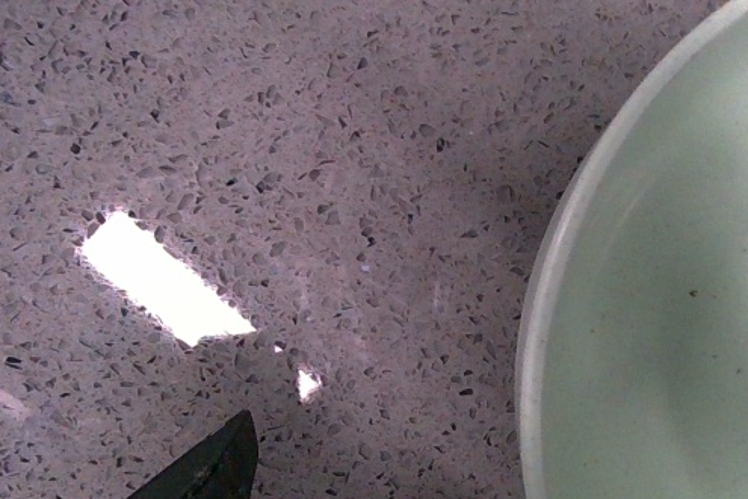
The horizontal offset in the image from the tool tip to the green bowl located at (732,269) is 5.5 cm right.
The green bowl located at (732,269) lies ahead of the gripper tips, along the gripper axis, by 4.1 cm.
